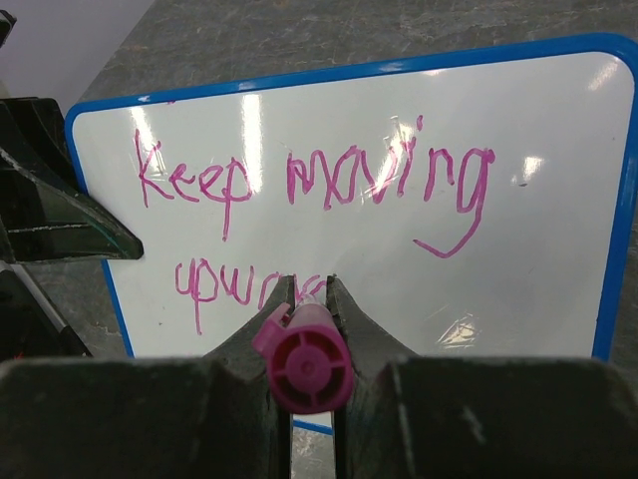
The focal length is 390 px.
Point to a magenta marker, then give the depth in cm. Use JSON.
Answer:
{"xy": [304, 364], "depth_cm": 7.3}

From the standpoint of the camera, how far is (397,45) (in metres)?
0.371

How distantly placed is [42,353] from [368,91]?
0.420 metres

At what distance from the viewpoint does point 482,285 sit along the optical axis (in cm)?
17.9

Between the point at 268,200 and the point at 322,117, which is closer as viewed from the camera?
the point at 322,117

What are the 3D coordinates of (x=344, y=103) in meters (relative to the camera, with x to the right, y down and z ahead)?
(0.012, -0.062, 0.177)

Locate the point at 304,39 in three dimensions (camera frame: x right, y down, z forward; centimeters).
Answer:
(-1.4, -22.1, 42.6)

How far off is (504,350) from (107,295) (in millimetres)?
379

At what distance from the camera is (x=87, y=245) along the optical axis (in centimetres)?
25.6

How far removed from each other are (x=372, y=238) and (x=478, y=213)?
5.0cm

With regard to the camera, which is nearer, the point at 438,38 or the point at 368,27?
the point at 438,38

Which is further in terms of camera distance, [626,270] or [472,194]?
[626,270]

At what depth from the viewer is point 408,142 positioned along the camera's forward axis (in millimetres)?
172

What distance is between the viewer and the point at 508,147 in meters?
0.157

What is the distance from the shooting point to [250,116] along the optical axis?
196 millimetres

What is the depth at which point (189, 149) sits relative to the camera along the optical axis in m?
0.217

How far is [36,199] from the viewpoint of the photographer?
0.803 ft

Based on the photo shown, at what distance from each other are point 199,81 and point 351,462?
1.600 ft
